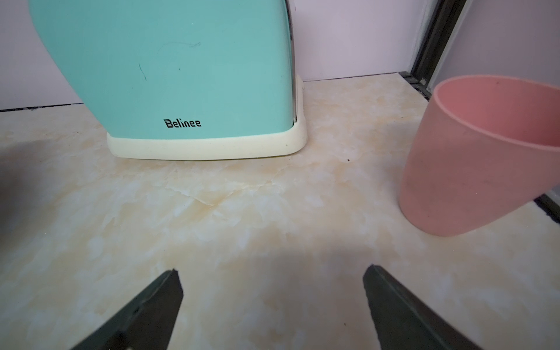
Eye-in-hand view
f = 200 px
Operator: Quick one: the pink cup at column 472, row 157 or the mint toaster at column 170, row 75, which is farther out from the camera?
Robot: I'd go with the mint toaster.
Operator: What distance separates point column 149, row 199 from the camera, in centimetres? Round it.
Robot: Looks like 24 cm.
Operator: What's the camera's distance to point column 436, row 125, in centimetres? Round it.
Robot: Roughly 13 cm.
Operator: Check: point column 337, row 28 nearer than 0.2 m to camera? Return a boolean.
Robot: false
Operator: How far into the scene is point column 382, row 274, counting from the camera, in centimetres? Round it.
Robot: It's about 8 cm away.
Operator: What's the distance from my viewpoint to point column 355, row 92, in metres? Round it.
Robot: Close to 0.37 m.
